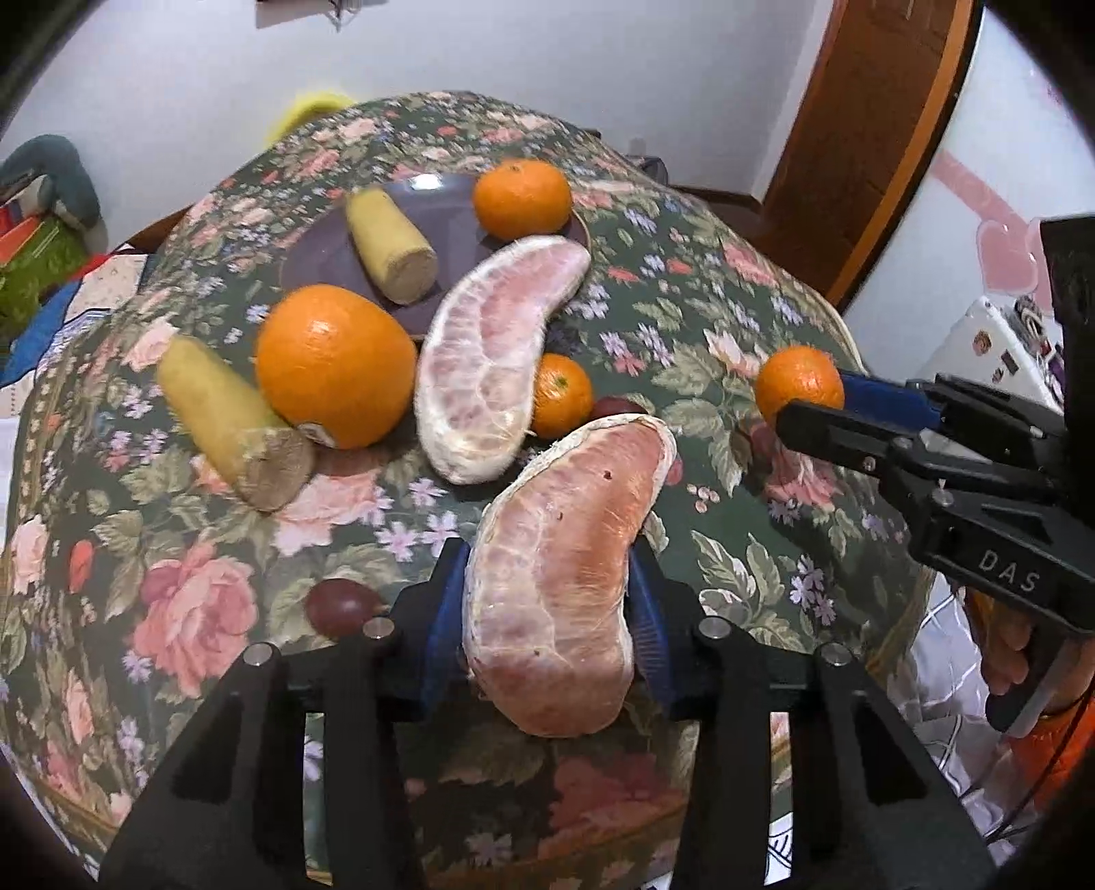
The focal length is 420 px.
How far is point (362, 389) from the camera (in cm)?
13.2
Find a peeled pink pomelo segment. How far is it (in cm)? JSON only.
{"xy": [545, 582], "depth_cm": 9.9}
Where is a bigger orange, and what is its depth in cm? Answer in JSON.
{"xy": [332, 357], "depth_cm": 12.3}
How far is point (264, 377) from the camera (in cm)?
12.1
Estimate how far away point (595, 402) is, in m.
0.173
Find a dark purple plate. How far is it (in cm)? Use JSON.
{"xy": [435, 202], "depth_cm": 27.2}
